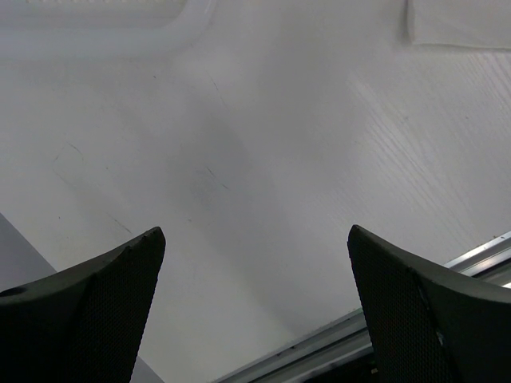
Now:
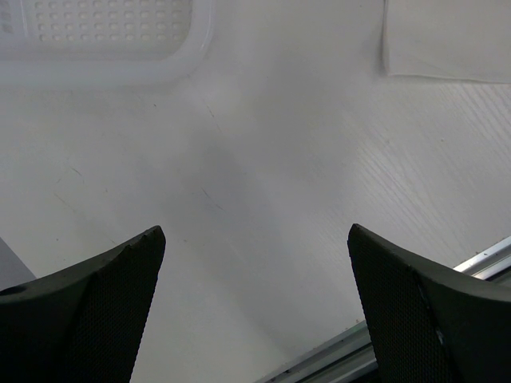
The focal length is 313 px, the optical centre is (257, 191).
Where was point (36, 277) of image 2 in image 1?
[40, 253]
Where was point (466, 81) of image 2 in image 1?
[500, 51]
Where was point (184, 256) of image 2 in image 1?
[189, 235]
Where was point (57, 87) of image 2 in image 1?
[49, 56]
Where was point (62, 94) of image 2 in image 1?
[55, 64]
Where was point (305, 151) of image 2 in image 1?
[316, 127]
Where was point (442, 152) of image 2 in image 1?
[465, 130]
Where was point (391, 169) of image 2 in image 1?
[408, 148]
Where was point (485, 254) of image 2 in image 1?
[502, 238]
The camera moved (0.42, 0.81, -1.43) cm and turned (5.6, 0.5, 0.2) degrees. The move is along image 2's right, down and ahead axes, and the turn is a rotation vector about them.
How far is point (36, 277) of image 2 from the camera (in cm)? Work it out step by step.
Match in image 1: (40, 253)
Lens distortion: small
Without the rotation = (40, 253) rotated by (-5.6, -0.5, -0.2) degrees = (31, 287)
Parallax in y = 287 − 277 = 10 px
Pixels from centre = 287 − 191 = 96 px
Depth = (focal length × move down − pixels from centre × move ahead) / parallax = (313 × 0.81 − 96 × (-1.43)) / 10 = (253.53 − (-137.28)) / 10 = 390.81 / 10 = 39.1 cm
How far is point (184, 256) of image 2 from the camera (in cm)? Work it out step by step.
Match in image 1: (189, 235)
Lens distortion: small
Without the rotation = (189, 235) rotated by (-5.6, -0.5, -0.2) degrees = (185, 267)
Parallax in y = 267 − 256 = 11 px
Pixels from centre = 267 − 191 = 76 px
Depth = (focal length × move down − pixels from centre × move ahead) / parallax = (313 × 0.81 − 76 × (-1.43)) / 11 = (253.53 − (-108.68)) / 11 = 362.21 / 11 = 32.9 cm
